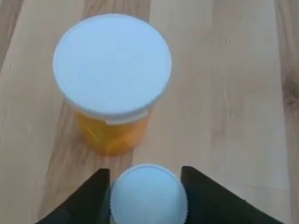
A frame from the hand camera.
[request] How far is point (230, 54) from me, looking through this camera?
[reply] 20.2 centimetres
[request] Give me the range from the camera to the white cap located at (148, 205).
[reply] 9.7 centimetres
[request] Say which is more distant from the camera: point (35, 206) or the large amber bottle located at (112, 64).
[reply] point (35, 206)
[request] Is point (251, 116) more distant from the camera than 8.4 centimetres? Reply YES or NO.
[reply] YES
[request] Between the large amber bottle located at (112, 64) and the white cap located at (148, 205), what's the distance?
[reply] 5.3 centimetres
